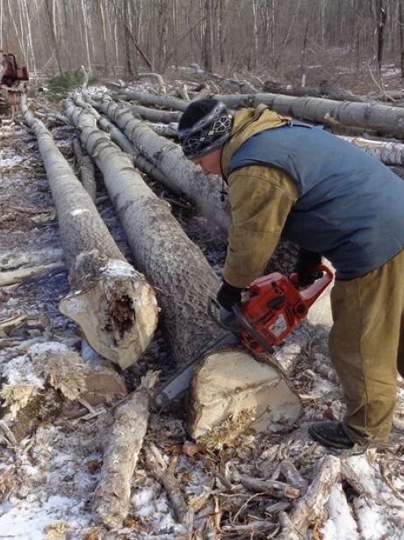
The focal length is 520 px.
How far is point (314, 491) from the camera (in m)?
2.285
